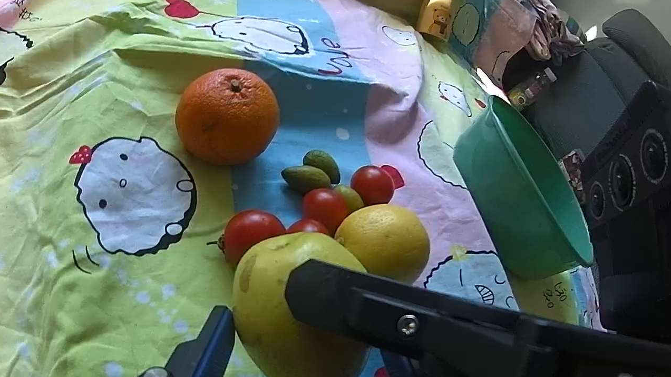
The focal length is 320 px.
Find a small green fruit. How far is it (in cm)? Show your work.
Pixel: (305, 178)
Edge pixels: (287, 183), (324, 173)
Apparent size = √((324 − 287)² + (183 − 173)²) = 38 px
Physical size ≈ 2.6 cm
Distance = focal length × physical size ÷ apparent size = 320 × 2.6 ÷ 38 = 21.9 cm
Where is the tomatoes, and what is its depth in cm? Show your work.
Pixel: (253, 230)
Edge pixels: (222, 247), (274, 215)
Apparent size = √((274 − 222)² + (247 − 215)²) = 61 px
Physical size ≈ 3.2 cm
Distance = focal length × physical size ÷ apparent size = 320 × 3.2 ÷ 61 = 16.8 cm
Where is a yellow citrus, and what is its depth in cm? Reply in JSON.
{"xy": [385, 241], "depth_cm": 16.7}
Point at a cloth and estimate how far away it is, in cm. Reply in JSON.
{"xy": [47, 283], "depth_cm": 10.2}
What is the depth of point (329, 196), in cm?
20.0
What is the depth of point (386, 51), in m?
0.374
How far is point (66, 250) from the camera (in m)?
0.108
